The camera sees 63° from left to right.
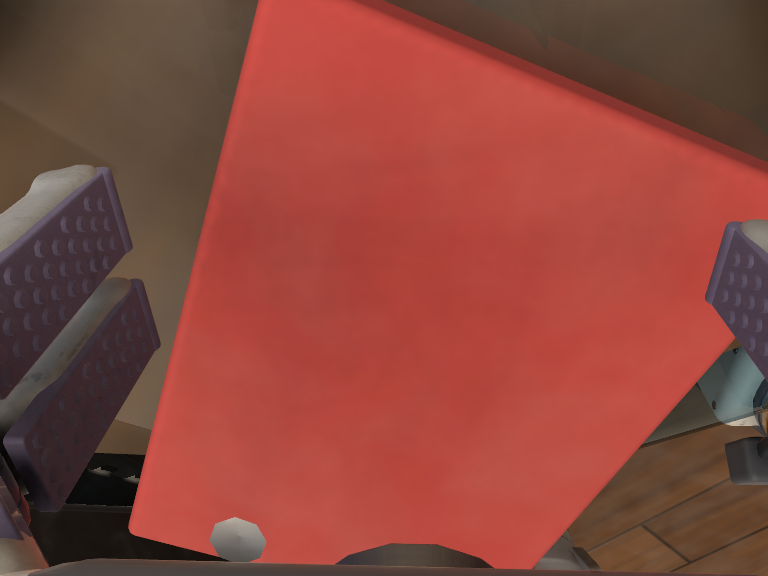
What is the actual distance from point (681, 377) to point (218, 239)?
14.7 centimetres

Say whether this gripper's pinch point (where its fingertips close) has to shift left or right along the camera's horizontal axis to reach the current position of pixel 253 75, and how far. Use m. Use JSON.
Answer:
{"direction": "left", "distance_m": 0.039}

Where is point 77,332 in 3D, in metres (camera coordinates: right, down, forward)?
(-0.059, 0.009, 0.120)

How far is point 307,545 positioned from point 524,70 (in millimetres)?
195

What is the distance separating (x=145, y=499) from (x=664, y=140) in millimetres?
215

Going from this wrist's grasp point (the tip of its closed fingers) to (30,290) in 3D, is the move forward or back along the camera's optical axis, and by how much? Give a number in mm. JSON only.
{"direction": "back", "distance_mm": 33}

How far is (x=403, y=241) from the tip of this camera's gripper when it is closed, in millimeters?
42

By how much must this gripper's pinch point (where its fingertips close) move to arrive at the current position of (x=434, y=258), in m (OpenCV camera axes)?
(0.007, -0.002, 0.044)

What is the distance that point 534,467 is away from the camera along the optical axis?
0.221 meters

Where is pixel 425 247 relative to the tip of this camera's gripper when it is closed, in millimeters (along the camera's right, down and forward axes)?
(4, -5, 42)

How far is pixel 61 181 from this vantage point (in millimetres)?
115

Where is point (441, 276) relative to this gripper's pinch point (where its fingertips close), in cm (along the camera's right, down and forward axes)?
(0.9, 0.2, 4.7)

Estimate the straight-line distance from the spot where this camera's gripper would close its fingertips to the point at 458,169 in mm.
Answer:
40

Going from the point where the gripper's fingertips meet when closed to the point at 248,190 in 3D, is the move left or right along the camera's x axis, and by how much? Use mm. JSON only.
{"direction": "left", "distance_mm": 43}

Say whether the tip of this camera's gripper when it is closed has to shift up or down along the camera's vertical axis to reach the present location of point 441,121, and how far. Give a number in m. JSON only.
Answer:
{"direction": "up", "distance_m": 0.035}

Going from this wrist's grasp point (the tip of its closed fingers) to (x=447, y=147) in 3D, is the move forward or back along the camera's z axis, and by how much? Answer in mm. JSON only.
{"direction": "forward", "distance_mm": 26}

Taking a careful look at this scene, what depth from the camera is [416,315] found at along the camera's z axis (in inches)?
7.38

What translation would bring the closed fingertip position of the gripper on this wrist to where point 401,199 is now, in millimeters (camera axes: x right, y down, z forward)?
(-3, -18, 35)

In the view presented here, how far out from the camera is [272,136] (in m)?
0.159

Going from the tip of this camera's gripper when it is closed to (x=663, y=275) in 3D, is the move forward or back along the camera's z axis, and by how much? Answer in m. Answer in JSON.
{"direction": "forward", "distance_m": 0.044}
